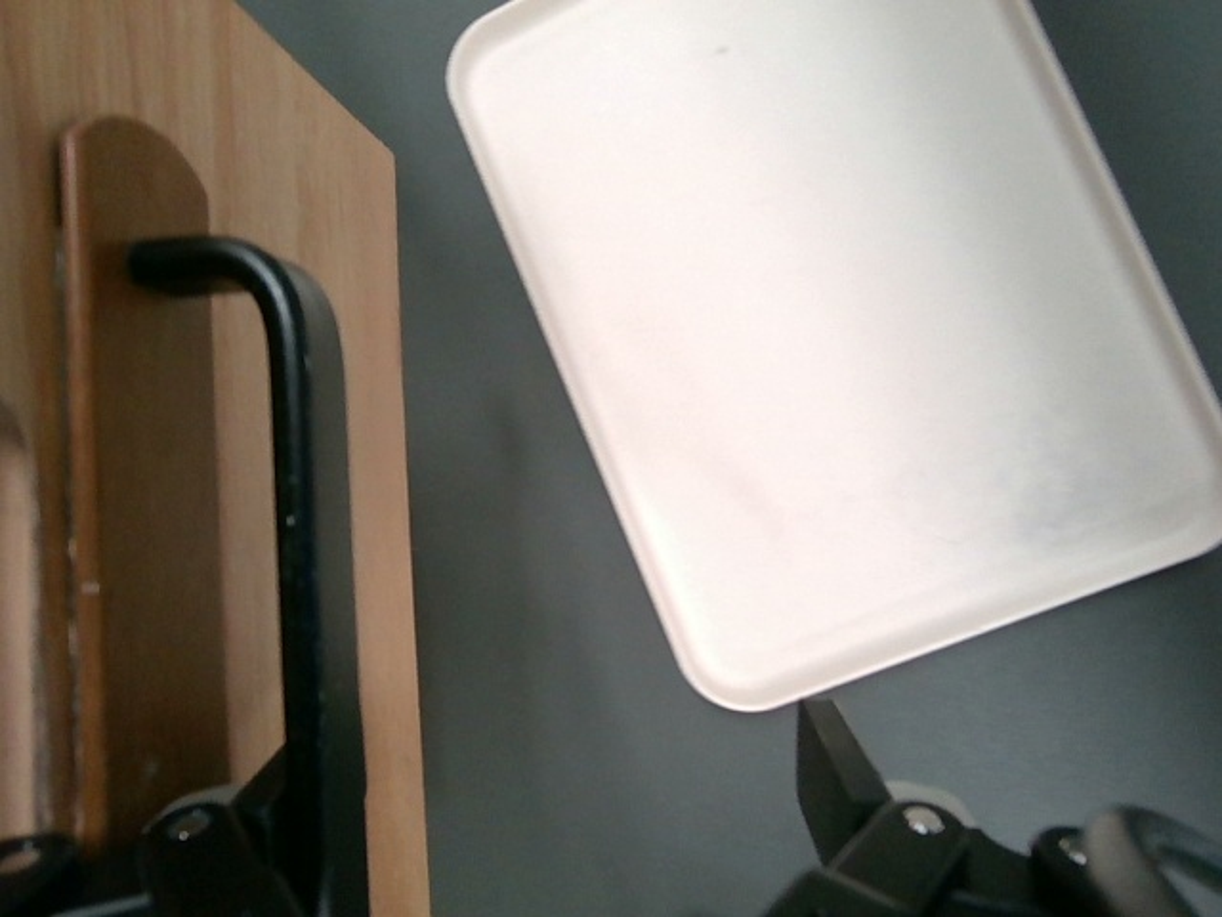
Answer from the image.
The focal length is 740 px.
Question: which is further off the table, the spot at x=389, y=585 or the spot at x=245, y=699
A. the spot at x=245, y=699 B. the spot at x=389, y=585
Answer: A. the spot at x=245, y=699

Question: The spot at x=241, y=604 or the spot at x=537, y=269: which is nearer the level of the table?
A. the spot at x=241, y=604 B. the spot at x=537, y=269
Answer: B. the spot at x=537, y=269

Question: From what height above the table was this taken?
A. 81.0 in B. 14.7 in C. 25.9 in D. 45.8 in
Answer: B. 14.7 in

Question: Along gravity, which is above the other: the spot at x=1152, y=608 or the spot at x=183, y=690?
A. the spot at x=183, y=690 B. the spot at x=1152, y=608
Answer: A. the spot at x=183, y=690

